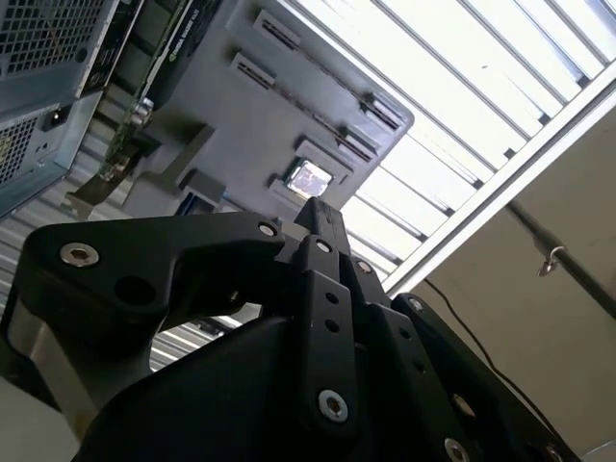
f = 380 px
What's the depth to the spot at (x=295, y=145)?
35.2 centimeters
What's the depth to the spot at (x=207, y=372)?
6.6 centimeters
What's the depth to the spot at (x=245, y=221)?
10.9 centimeters
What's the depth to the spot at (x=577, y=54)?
31.7 centimeters
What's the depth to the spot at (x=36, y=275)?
6.4 centimeters
